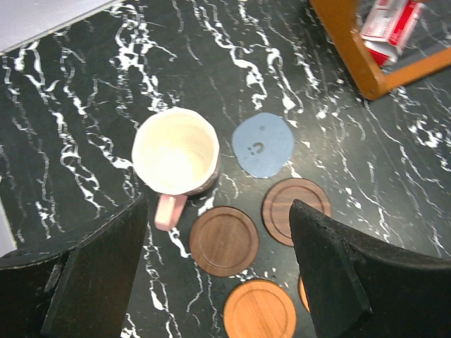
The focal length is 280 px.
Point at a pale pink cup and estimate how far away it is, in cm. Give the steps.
Pixel: (176, 144)
Edges: (142, 179), (218, 151)
Span in pixels = √((218 − 142)² + (179 − 151)²) = 81 px
Physical span ≈ 7.7 cm
Depth = focal length × physical span / span in pixels = 280 × 7.7 / 81 = 26.6 cm
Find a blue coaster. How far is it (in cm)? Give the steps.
Pixel: (262, 140)
Edges: (241, 166), (284, 122)
Span in pixels = √((284 − 241)² + (166 − 122)²) = 62 px
Physical span ≈ 8.4 cm
Depth = focal length × physical span / span in pixels = 280 × 8.4 / 62 = 37.9 cm
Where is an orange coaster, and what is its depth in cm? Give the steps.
Pixel: (258, 310)
Edges: (224, 308), (294, 308)
Span in pixels = 294 − 224 = 70 px
Physical span ≈ 8.8 cm
Depth = focal length × physical span / span in pixels = 280 × 8.8 / 70 = 35.2 cm
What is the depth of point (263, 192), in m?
0.368
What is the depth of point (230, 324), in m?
0.341
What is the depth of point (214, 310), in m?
0.351
